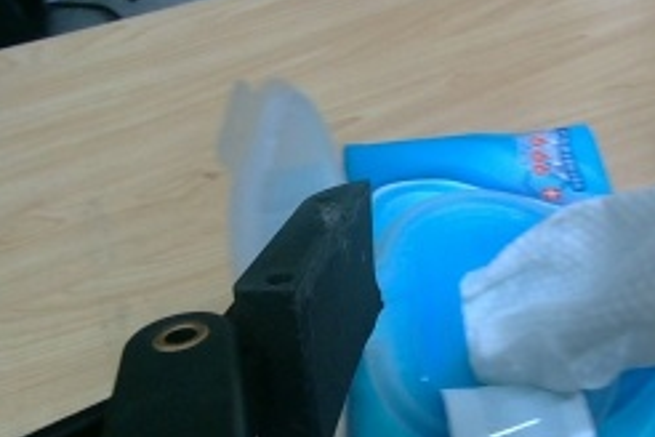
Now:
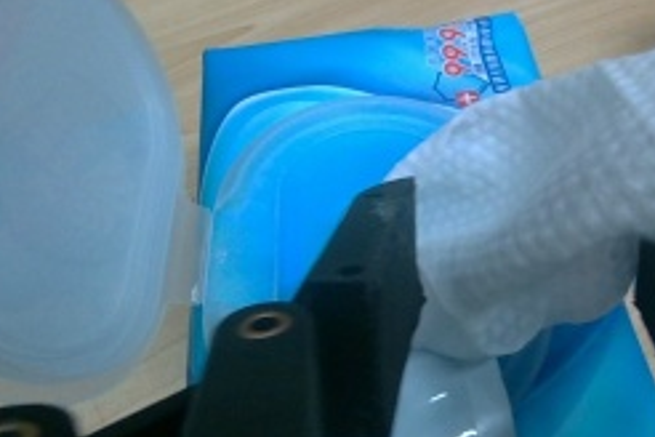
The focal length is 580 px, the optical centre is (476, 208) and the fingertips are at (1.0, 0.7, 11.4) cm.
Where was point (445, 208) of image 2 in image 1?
[540, 279]
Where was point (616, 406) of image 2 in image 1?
out of view
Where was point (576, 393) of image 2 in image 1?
[638, 427]
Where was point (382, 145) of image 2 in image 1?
[488, 228]
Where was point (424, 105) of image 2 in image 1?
[518, 198]
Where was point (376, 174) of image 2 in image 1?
[485, 251]
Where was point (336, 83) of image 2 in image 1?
[450, 177]
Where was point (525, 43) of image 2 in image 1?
[595, 150]
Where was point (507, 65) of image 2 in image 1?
[582, 167]
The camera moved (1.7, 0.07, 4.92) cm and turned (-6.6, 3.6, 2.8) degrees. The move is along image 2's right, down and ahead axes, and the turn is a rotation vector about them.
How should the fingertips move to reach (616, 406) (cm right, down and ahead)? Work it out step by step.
Same point in image 1: out of view, so can't triangulate
Estimated depth ≈ 13.0 cm
Right of the camera = (x - centre x) · depth / focal length = (616 - 476) · 13.0 / 580 = 3.1 cm
Down from the camera = (y - centre y) · depth / focal length = (406 - 208) · 13.0 / 580 = 4.4 cm
Offset = (right, down, depth) - fingertips = (3.1, 4.4, 13.0) - (1.0, 0.7, 11.4) = (2.1, 3.7, 1.6) cm
If I closed now, would that point be between the fingertips? no
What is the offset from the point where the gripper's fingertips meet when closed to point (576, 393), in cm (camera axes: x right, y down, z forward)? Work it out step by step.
Same point in image 1: (638, 427)
Lens distortion: small
Corrected for the turn = (638, 427) rotated by (6.6, -3.6, -2.8) degrees = (603, 344)
Disparity in y = 344 - 393 = -49 px
Pixels from centre = 344 - 208 = 136 px
Depth = (focal length · move down - pixels from centre · move ahead) / disparity = (580 · 0.07 - 136 · 4.92) / (-49) = (40.6 - 669.12) / (-49) = -628.52 / (-49) = 12.8 cm
Right of the camera = (x - centre x) · depth / focal length = (576 - 476) · 12.8 / 580 = 2.2 cm
Down from the camera = (y - centre y) · depth / focal length = (393 - 208) · 12.8 / 580 = 4.1 cm
Offset = (right, down, depth) - fingertips = (2.2, 4.1, 12.8) - (1.0, 0.7, 11.4) = (1.2, 3.4, 1.4) cm
If I closed now, would that point be between the fingertips? no
